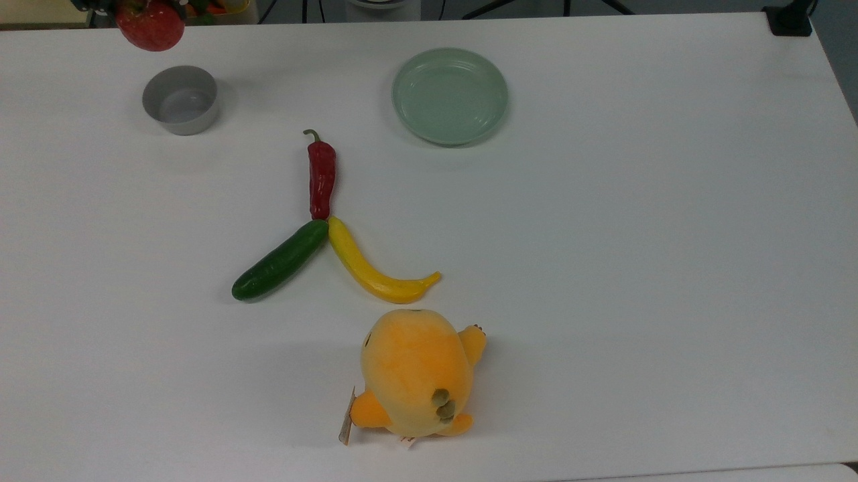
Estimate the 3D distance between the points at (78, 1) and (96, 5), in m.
0.020
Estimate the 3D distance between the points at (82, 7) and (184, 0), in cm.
11.5
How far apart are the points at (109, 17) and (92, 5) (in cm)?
2.3
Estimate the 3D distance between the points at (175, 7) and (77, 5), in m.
0.109
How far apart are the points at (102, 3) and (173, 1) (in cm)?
8.0
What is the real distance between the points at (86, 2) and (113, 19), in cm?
3.6
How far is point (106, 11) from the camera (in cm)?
73.4
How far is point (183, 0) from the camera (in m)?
0.756
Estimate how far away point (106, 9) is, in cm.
73.4
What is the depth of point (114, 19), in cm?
74.9
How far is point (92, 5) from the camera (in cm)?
72.4
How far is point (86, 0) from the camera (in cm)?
71.7
